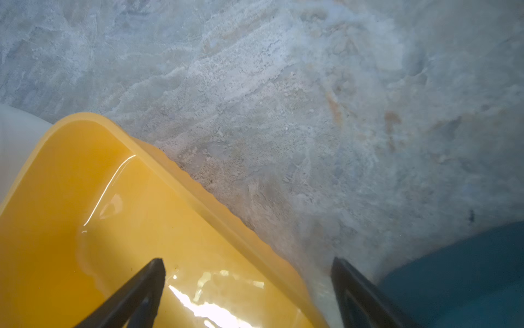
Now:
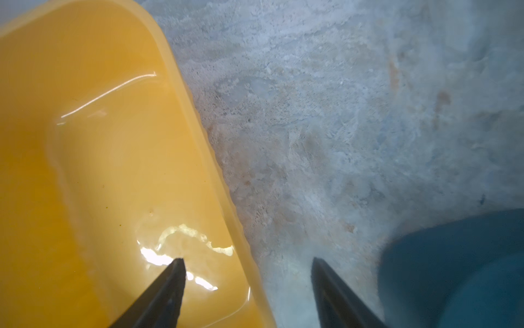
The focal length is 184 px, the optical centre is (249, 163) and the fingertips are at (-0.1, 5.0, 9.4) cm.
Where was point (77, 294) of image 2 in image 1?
out of view
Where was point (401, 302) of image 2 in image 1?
out of view
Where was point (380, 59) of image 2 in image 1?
[318, 98]
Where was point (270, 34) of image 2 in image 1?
[216, 103]
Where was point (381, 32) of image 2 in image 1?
[313, 75]
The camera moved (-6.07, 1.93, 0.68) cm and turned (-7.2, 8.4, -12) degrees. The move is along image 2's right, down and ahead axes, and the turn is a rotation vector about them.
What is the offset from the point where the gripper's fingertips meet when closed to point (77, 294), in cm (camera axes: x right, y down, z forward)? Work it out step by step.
Same point in image 1: out of view, so can't triangulate
Estimated depth: about 15.0 cm
Right of the camera: about -14.0 cm
Down from the camera: about 10.0 cm
From the fingertips = (right, down, depth) - fingertips = (-14.0, 10.0, 15.0) - (-0.1, 5.0, 9.4) = (-13.9, 5.0, 5.6) cm
Between the fingers? no
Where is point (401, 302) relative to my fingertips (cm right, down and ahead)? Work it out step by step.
Same point in image 1: out of view, so can't triangulate
Estimated depth: about 11.3 cm
Right of the camera: about 9.5 cm
Down from the camera: about 7.9 cm
From the fingertips = (right, down, depth) - fingertips = (9.5, 7.9, 11.3) - (-0.1, 5.0, 9.4) = (9.6, 2.9, 1.9) cm
Between the fingers? no
